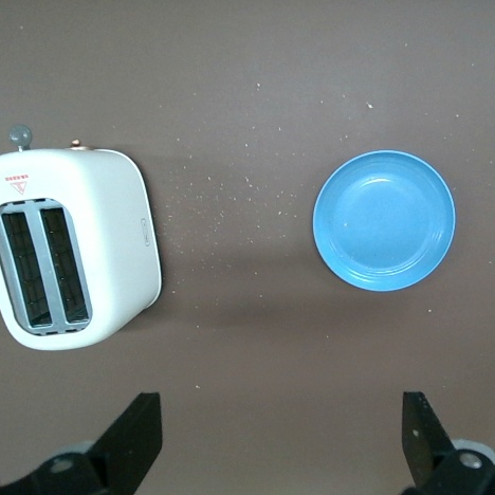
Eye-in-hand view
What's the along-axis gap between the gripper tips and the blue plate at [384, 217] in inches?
approximately 16.9 in
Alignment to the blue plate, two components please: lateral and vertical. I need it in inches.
right: 4.6 in, up: 2.6 in
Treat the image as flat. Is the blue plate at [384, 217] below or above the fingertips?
above
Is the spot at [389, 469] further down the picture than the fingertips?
yes
